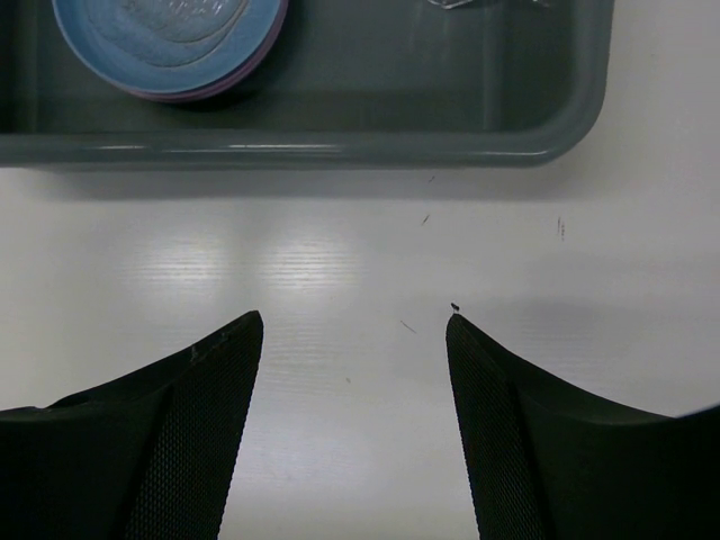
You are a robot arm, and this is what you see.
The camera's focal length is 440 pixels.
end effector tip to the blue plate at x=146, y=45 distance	369 mm
